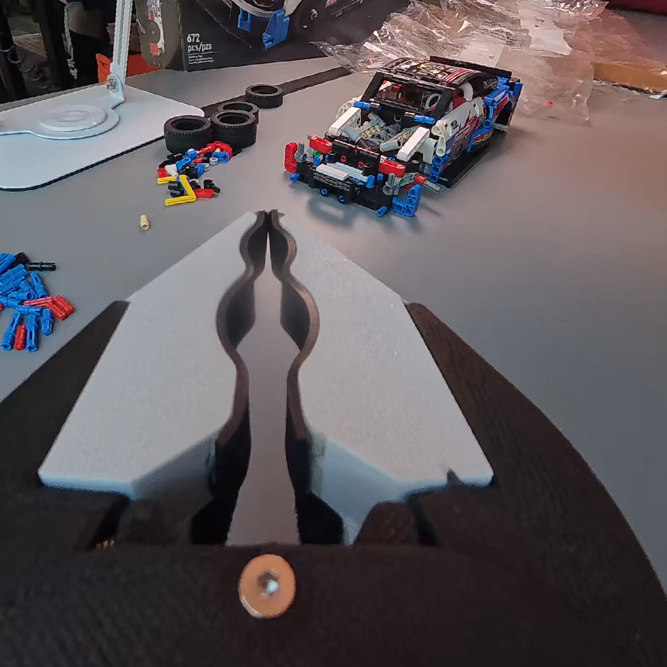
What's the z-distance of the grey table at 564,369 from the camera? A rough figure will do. 27 cm
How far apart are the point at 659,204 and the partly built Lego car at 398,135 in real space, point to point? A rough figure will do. 22 cm
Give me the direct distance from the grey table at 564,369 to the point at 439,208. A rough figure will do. 16 cm
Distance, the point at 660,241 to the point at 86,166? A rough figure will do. 44 cm
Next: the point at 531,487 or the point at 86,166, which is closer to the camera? the point at 531,487
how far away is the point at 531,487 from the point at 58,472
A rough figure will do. 6 cm
